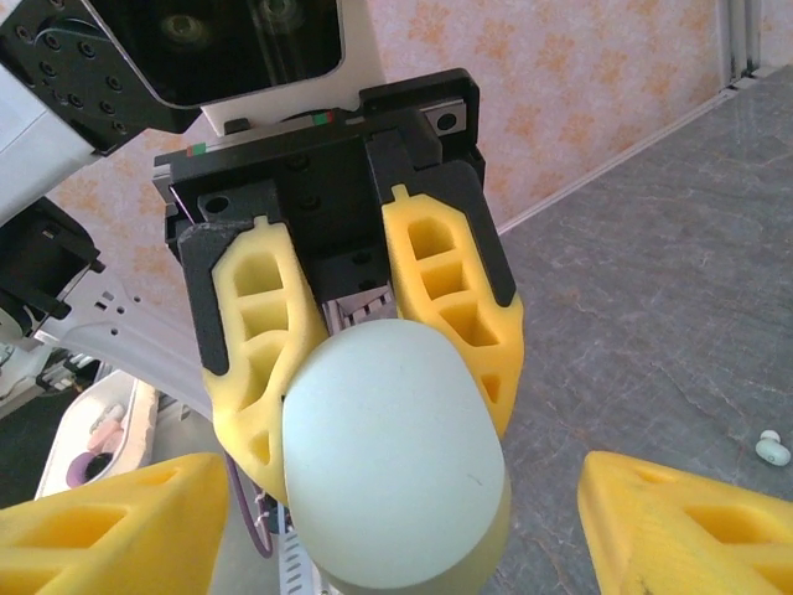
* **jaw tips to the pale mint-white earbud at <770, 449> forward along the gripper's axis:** 207 mm
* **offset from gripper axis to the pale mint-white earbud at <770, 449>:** right 279 mm / down 193 mm
